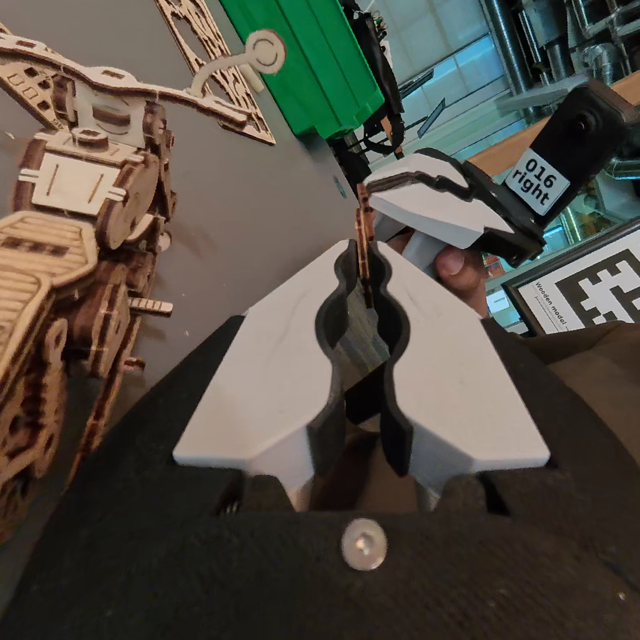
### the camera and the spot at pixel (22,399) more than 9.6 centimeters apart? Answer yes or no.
No

